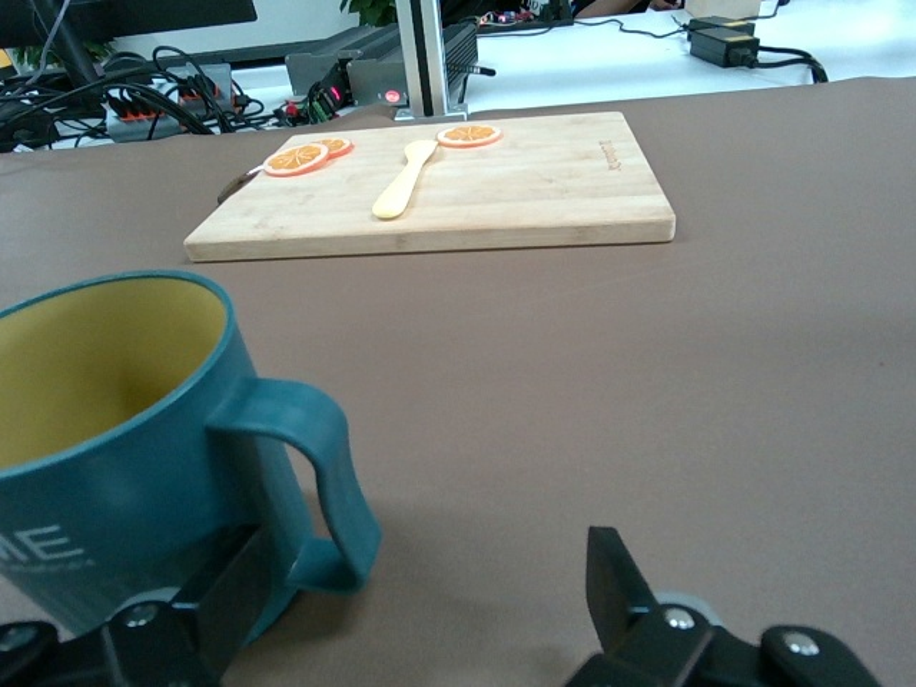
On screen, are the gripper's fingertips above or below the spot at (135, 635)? above
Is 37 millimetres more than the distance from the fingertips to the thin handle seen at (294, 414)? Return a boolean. false
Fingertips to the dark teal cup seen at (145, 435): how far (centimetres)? 8.6
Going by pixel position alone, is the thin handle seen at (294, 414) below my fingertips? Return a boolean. false
